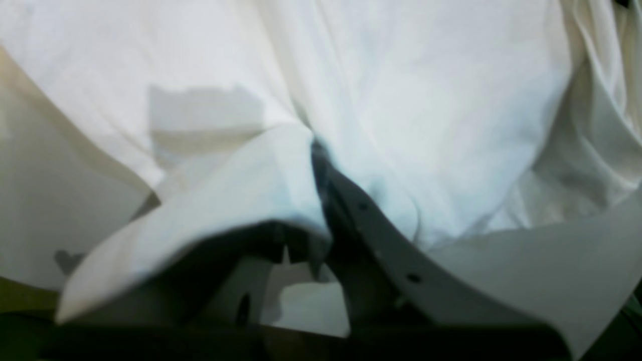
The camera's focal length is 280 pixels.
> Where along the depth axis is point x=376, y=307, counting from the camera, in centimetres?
6.5 cm
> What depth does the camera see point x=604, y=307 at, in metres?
0.249 m
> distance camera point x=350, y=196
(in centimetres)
9.1 cm
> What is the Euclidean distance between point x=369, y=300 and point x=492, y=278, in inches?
6.5 in
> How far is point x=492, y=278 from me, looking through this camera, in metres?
0.188 m
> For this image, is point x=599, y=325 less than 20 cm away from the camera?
no
